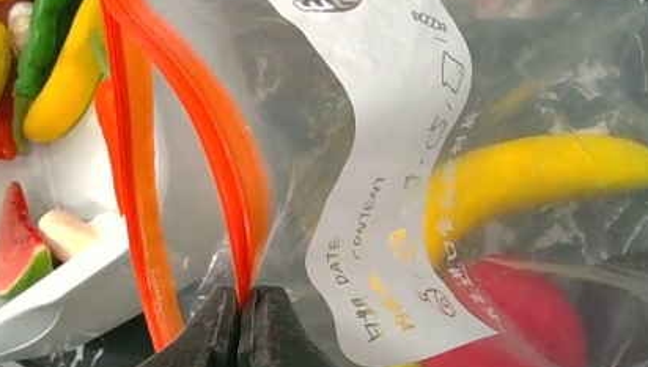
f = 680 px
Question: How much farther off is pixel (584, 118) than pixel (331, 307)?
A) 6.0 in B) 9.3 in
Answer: A

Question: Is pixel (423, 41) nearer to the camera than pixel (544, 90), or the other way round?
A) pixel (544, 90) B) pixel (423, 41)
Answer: B

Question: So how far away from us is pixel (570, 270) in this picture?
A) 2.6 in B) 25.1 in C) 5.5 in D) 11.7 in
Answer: D

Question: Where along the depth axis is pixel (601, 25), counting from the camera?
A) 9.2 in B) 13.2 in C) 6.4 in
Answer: B

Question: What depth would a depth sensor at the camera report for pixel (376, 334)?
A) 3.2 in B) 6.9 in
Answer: B

